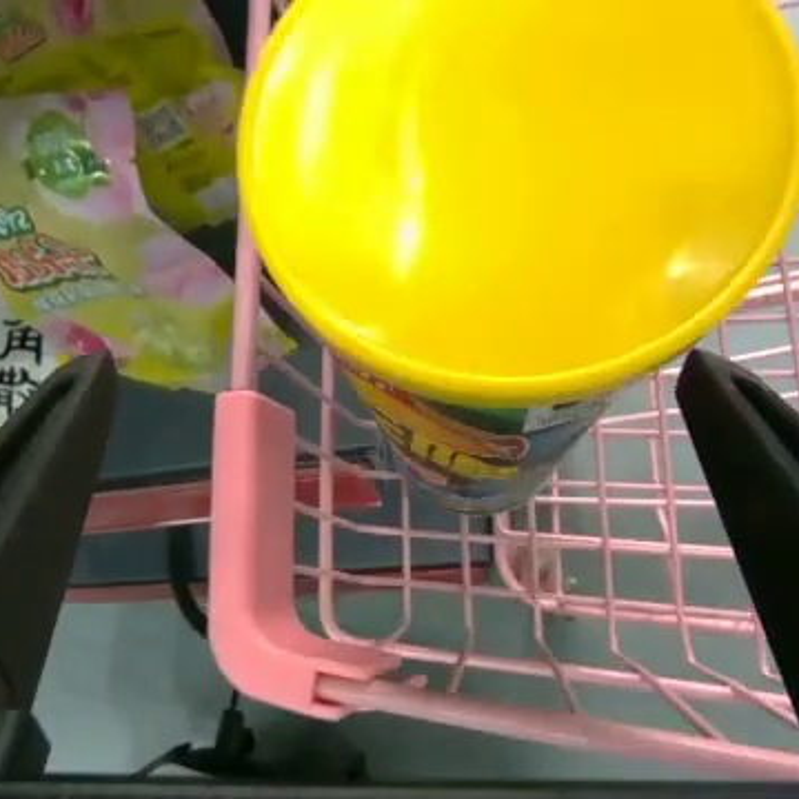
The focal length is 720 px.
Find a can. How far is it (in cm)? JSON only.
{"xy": [520, 200], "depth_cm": 8.4}
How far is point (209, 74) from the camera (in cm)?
37.4
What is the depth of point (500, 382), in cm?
8.4
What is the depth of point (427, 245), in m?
0.086
